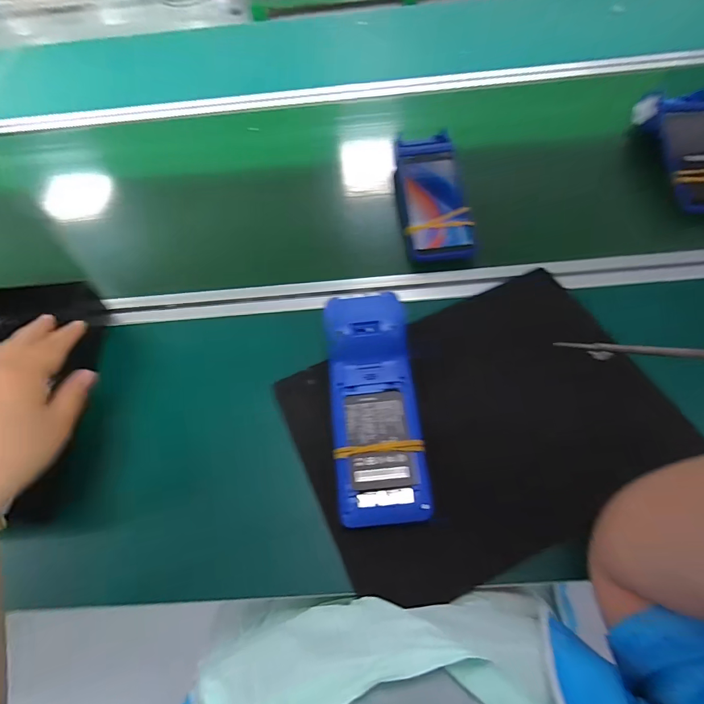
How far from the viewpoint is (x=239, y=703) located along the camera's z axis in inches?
9.23

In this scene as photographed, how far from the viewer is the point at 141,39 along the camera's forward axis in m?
0.974

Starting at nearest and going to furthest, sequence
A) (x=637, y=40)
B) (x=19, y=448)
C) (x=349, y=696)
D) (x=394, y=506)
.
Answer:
(x=349, y=696) → (x=19, y=448) → (x=394, y=506) → (x=637, y=40)

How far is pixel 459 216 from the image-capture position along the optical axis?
50.6 cm

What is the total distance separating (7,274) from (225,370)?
78.2 cm

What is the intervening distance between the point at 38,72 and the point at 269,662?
1.193 metres

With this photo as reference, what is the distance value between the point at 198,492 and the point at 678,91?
0.916 m

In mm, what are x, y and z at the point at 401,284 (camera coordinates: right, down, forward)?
(64, -88, 523)

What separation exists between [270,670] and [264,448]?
10.04 inches

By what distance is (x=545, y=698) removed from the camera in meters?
0.223

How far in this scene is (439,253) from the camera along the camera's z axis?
1.667 feet

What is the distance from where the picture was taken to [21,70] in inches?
33.53

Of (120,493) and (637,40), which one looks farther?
(637,40)

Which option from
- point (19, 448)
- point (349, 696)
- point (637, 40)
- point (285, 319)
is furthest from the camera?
point (637, 40)

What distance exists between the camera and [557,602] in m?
0.436

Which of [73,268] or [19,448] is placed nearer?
[19,448]

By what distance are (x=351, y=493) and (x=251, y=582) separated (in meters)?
0.186

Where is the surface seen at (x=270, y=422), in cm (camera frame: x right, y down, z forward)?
(-10.1, 8.8, 50.0)

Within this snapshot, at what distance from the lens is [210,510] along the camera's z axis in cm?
45.9

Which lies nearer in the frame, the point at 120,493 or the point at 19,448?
the point at 19,448

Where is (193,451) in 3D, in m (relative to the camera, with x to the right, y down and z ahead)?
(-0.185, 0.116, 0.471)

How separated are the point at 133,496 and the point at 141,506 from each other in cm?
1.4

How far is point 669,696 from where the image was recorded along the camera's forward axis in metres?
0.233
